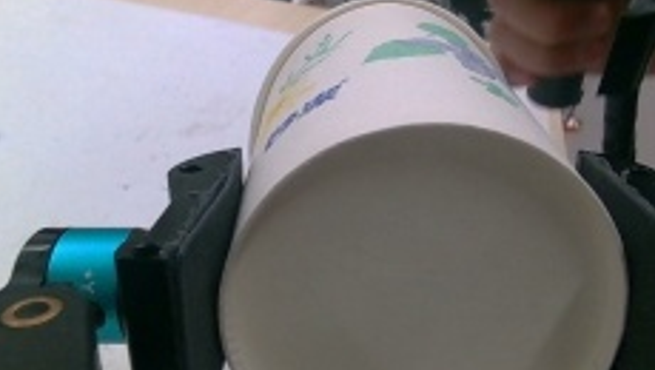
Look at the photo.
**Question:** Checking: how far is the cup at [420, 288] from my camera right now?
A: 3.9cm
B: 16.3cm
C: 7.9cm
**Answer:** C

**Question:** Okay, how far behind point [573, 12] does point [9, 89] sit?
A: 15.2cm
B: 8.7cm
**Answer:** A

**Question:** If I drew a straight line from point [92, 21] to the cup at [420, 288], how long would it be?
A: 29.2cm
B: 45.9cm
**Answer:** B

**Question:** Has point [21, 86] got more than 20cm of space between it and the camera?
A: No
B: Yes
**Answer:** B

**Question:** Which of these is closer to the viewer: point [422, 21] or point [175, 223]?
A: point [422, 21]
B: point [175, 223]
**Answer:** B

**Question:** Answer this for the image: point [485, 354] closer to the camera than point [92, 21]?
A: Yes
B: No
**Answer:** A

